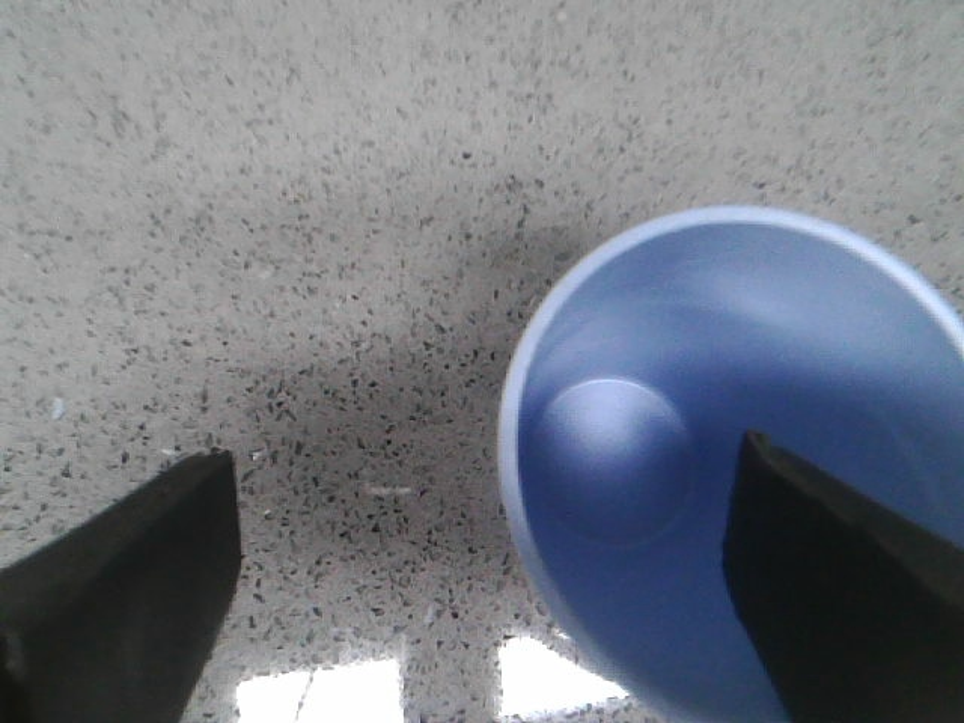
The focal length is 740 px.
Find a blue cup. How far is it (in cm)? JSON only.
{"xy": [711, 324], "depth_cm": 16.5}
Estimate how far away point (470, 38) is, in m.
0.238
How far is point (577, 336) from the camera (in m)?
0.170
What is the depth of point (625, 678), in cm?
9.8
